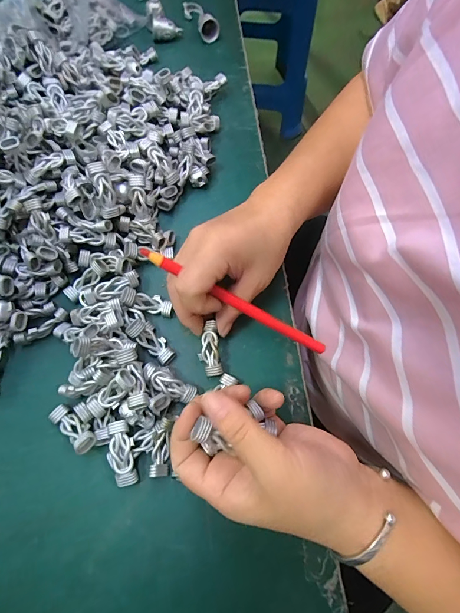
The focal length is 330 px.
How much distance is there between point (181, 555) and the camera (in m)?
0.236

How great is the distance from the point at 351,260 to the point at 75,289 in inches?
9.21

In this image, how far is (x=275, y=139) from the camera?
4.189 ft

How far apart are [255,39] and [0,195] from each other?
4.354 ft

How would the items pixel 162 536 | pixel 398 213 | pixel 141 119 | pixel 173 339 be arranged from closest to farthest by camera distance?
1. pixel 398 213
2. pixel 162 536
3. pixel 173 339
4. pixel 141 119

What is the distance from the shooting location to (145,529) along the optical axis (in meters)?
0.241

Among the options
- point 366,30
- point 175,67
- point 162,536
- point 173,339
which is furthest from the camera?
point 366,30

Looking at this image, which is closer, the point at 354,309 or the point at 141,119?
the point at 354,309

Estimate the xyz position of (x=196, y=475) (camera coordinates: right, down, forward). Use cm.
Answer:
(-2.0, 10.1, 20.0)

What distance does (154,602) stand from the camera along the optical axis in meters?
0.225

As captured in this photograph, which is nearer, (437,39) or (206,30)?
(437,39)

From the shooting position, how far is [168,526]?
24.2cm

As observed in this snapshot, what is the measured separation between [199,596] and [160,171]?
34.3 cm

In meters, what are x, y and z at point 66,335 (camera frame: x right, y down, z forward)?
(-0.137, 0.024, 0.279)

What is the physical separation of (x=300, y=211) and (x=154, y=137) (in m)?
0.161

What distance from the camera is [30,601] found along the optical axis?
22.3cm

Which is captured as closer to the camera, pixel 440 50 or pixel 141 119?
pixel 440 50

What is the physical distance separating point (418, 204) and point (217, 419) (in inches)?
6.98

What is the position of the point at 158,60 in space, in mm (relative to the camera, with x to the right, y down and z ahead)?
(-87, -301, 407)

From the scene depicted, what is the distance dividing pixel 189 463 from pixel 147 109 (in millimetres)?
328

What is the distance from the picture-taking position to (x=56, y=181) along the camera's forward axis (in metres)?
0.302

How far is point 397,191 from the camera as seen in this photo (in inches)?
8.37

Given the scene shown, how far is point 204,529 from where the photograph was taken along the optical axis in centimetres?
24.3
